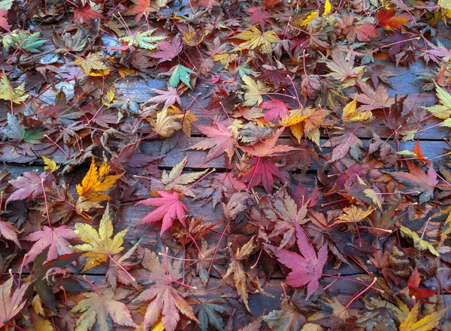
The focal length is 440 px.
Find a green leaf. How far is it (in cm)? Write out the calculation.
Position in the image: (143, 40)
Edges: (120, 40), (165, 38)
Size in pixels = sqrt((165 - 120)**2 + (40 - 38)**2) = 45 px
Physical size ~ 6.7 cm
Distance from the camera = focal length * physical size / size in pixels = 440 * 6.7 / 45 = 65.5 cm
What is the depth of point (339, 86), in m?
0.60
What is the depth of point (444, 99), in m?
0.59
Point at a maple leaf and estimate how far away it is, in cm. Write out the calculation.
Position in the image: (304, 263)
Edges: (296, 223), (307, 299)
Size in pixels = sqrt((307 - 296)**2 + (299 - 223)**2) = 77 px
Physical size ~ 7.9 cm
Distance from the camera = focal length * physical size / size in pixels = 440 * 7.9 / 77 = 45.1 cm
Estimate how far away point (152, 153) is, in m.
0.56
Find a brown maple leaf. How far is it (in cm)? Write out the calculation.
Position in the image: (240, 269)
Edges: (243, 245), (247, 309)
Size in pixels = sqrt((247 - 243)**2 + (309 - 245)**2) = 64 px
Physical size ~ 6.7 cm
Distance from the camera = focal length * physical size / size in pixels = 440 * 6.7 / 64 = 46.1 cm
